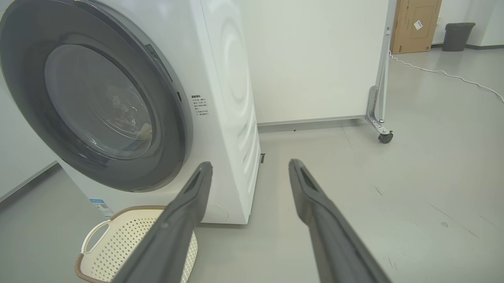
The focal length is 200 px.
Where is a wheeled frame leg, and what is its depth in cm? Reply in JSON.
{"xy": [386, 134], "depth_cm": 90.8}
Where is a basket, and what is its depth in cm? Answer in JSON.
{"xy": [99, 263], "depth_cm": 53.2}
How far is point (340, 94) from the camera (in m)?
1.01
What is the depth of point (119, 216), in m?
0.61
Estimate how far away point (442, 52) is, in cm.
221.5
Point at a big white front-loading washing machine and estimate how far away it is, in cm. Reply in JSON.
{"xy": [125, 69], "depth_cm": 39.2}
